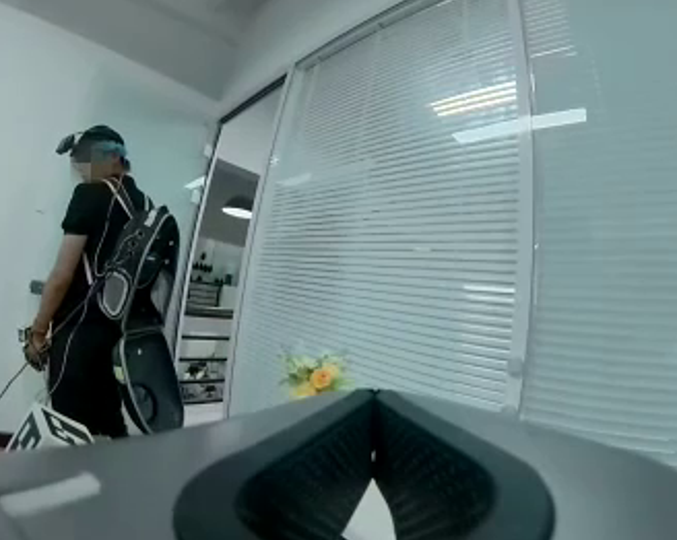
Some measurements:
| the point at (607, 190) depth from viewpoint | 44.1 cm |
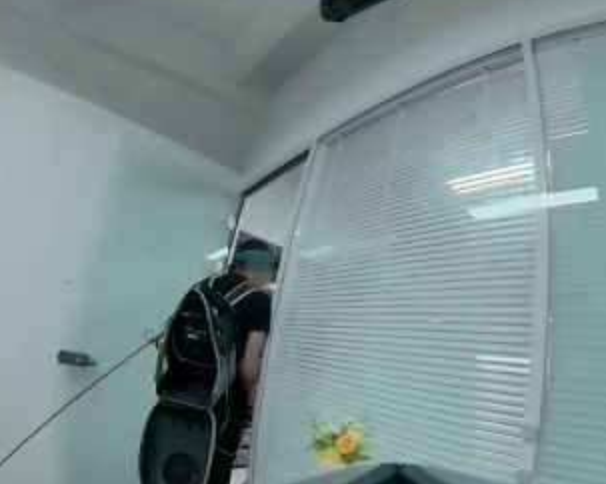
| the point at (333, 93) depth from viewpoint | 174.8 cm |
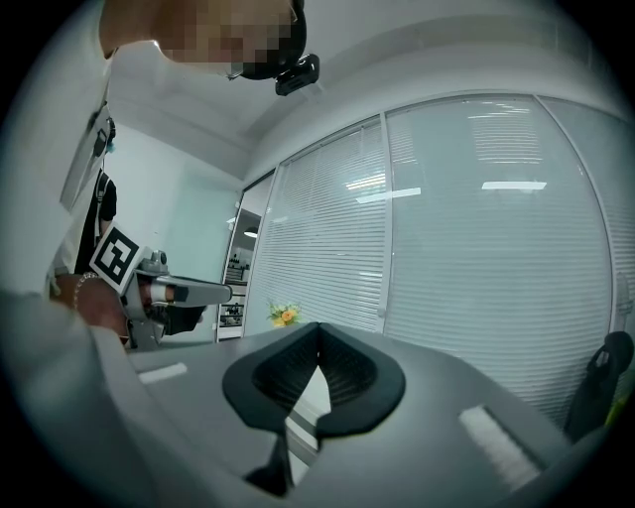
| the point at (181, 240) depth from viewpoint | 146.8 cm |
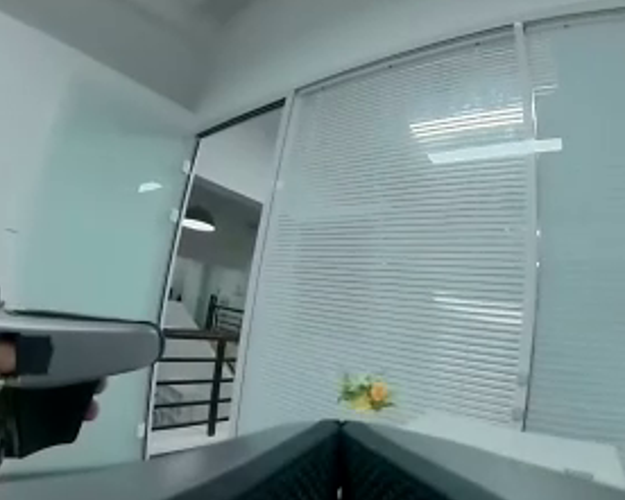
| the point at (411, 286) depth from viewpoint | 105.9 cm |
